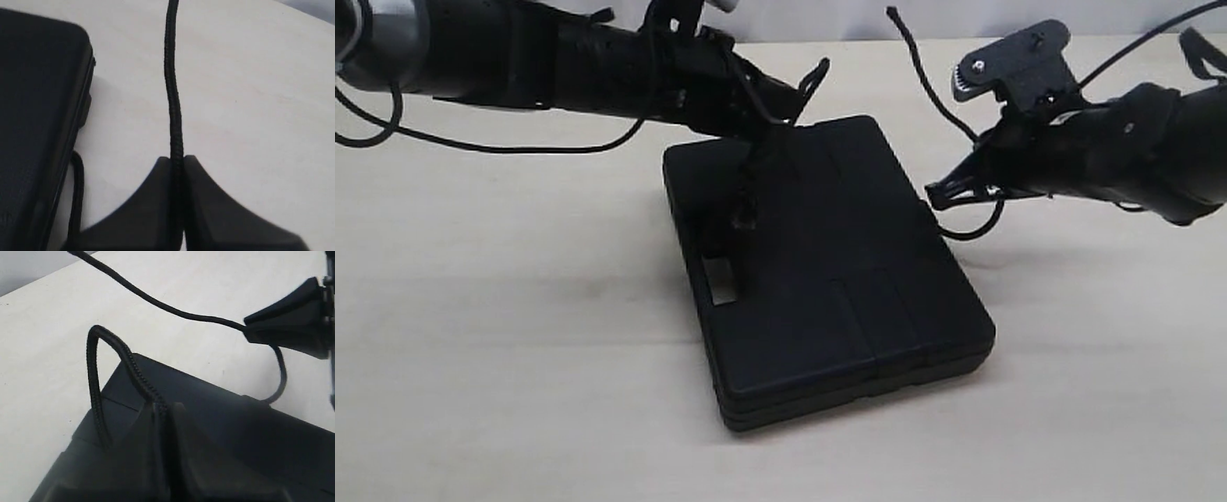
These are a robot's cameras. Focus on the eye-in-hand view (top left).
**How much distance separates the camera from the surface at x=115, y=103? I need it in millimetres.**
Approximately 229 mm.

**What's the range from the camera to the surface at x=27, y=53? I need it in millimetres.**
Close to 161 mm.

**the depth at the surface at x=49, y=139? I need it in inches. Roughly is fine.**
6 in or so.

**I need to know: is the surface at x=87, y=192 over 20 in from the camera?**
no

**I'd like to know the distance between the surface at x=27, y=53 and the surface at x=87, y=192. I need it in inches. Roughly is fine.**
I get 4 in.

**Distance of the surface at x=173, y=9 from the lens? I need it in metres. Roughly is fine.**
Close to 0.15 m.

